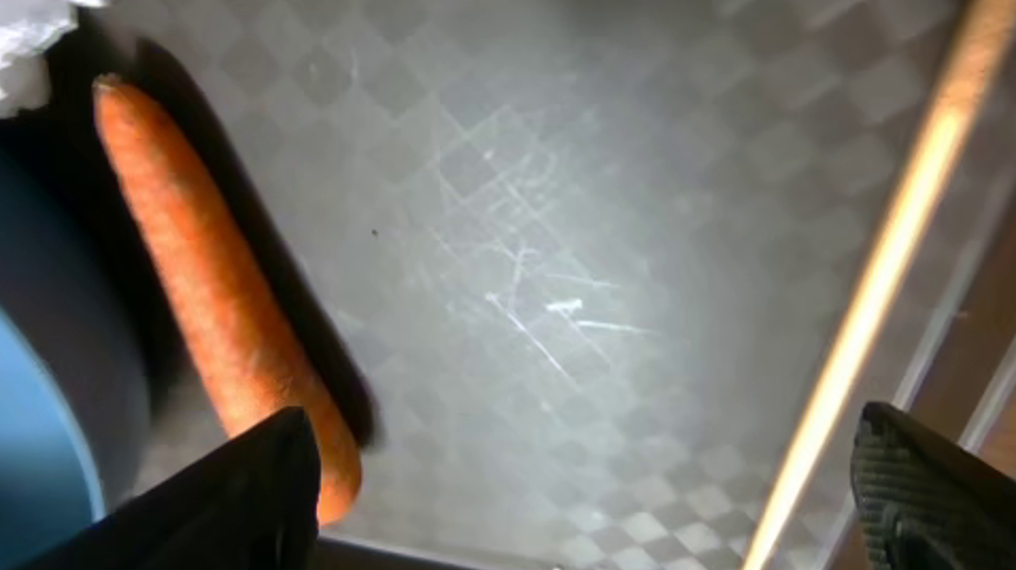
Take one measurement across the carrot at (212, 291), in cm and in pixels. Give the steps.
Real size ≈ 13.2 cm
Endpoints: (98, 82), (335, 517)
Size in the image = √((335 - 98)² + (517 - 82)²) = 495 px
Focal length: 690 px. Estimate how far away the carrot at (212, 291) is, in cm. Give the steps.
Distance from the camera = focal length × real size / size in the image = 690 × 13.2 / 495 = 18.4 cm
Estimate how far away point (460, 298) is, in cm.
18.6
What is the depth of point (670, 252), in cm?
17.0
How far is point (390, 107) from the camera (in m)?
0.16
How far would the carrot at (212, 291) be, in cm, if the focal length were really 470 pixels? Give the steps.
Distance from the camera = focal length × real size / size in the image = 470 × 13.2 / 495 = 12.5 cm
